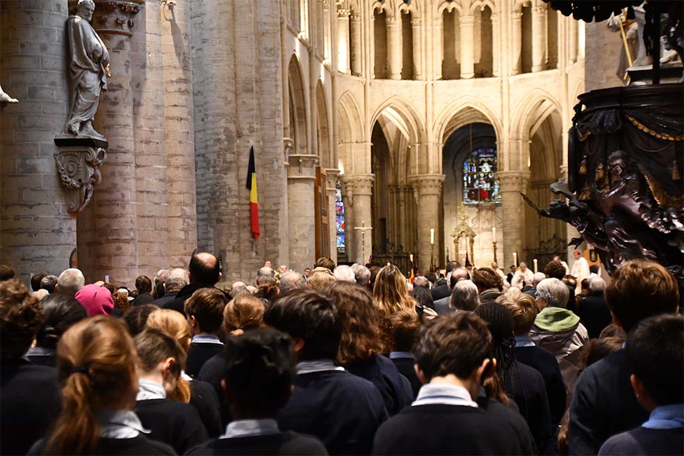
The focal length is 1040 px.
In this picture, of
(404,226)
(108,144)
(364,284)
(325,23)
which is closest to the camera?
(364,284)

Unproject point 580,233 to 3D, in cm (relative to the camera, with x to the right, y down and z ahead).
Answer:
(287, 6, 1250)

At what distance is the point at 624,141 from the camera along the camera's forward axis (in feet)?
38.8

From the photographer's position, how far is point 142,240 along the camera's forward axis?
16.5 metres

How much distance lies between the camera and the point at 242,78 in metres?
24.5

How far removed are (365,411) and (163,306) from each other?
403 centimetres

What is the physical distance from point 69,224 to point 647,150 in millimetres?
7037

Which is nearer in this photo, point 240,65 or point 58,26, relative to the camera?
point 58,26

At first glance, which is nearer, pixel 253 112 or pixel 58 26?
pixel 58 26

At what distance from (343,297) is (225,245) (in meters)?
18.7

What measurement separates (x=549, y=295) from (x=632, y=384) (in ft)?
15.6

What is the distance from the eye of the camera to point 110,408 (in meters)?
3.27

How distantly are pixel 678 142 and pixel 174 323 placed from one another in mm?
7817

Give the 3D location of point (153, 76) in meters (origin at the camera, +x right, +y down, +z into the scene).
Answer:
(-3.03, -2.43, 16.69)

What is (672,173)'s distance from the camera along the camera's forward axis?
11562 mm

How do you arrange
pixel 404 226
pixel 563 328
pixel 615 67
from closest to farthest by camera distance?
1. pixel 563 328
2. pixel 615 67
3. pixel 404 226

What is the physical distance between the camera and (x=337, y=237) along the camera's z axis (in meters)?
46.0

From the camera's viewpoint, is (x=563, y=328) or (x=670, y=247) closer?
(x=563, y=328)

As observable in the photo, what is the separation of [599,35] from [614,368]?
20202mm

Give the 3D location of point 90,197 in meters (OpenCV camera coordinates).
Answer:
(-3.20, -0.39, 13.20)

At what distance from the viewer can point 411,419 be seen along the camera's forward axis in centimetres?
350

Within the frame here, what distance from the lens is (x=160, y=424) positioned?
13.5ft

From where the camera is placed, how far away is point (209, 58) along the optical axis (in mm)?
23859
